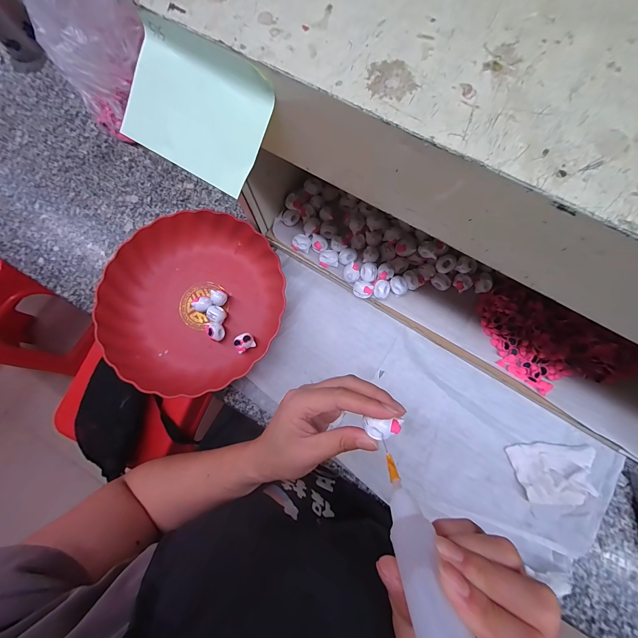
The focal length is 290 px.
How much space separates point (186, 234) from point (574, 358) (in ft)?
1.752

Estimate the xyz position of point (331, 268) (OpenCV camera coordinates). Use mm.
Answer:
(17, -70, 406)

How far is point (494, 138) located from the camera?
136 mm

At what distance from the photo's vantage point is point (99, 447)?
0.563 metres

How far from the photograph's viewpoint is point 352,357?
1.293 ft

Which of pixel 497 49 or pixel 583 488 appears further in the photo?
pixel 583 488

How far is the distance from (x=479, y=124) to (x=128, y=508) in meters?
0.400

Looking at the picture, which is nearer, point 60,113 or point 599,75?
point 599,75

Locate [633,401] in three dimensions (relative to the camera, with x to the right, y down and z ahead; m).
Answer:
(0.378, 0.099, 0.354)

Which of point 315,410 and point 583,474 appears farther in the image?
point 583,474

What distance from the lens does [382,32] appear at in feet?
0.498

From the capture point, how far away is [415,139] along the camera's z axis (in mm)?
143

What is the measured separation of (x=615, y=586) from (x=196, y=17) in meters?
0.638

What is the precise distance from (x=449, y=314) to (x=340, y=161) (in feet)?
0.904

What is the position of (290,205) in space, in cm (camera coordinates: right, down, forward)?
(-3.9, -15.4, 40.0)

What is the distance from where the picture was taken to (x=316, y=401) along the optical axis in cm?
20.8

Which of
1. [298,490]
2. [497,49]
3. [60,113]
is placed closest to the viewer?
[497,49]

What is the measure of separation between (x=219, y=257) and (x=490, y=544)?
16.72 inches

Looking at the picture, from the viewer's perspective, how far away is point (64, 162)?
1.650 feet

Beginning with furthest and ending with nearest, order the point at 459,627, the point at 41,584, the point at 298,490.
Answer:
the point at 298,490 → the point at 41,584 → the point at 459,627

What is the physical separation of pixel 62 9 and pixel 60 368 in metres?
1.330

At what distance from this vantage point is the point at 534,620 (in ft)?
0.400

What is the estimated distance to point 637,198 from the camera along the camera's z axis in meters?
0.126
